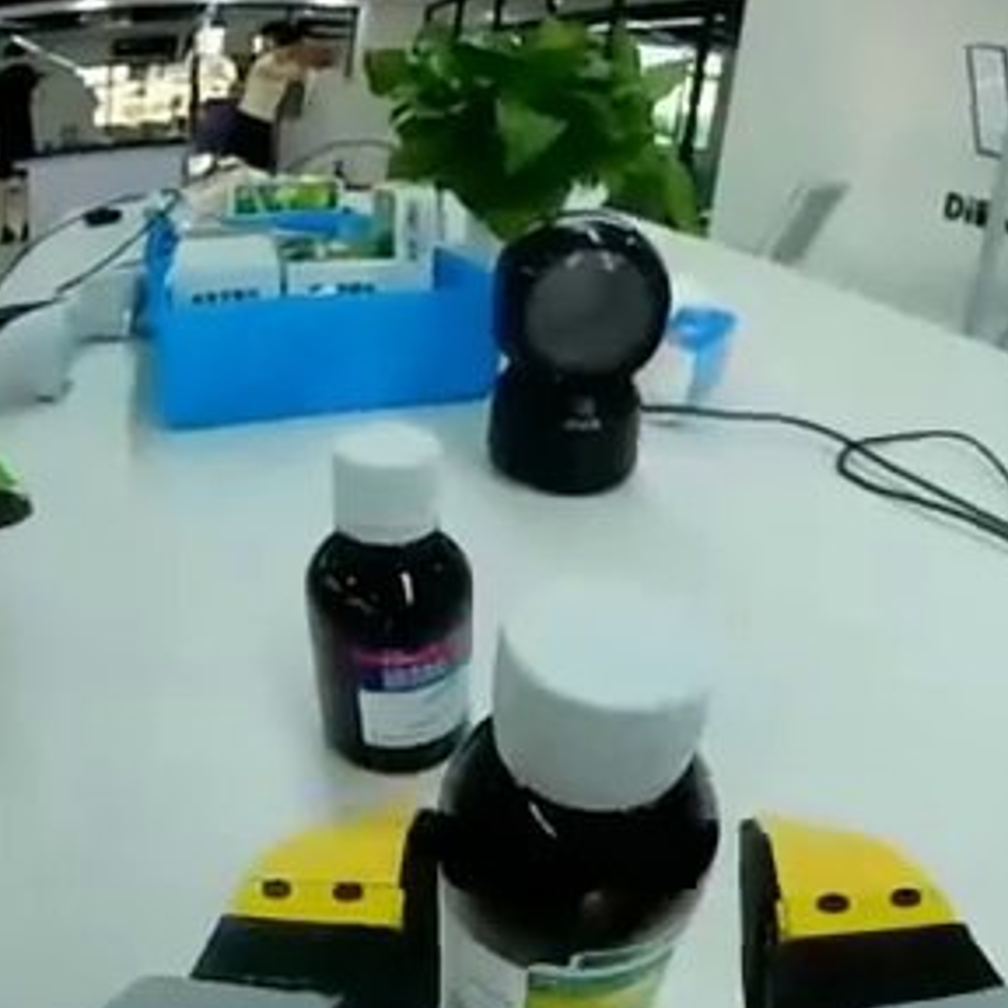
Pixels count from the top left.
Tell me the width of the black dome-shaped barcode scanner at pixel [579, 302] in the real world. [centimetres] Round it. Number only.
7
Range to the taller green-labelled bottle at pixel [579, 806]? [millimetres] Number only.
94
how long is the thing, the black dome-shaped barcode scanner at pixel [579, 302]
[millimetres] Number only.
140
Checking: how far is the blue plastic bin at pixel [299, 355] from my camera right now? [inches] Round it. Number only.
16
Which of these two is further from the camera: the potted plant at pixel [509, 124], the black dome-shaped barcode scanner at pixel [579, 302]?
potted plant
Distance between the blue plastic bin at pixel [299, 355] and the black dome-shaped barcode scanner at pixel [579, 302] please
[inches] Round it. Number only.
7
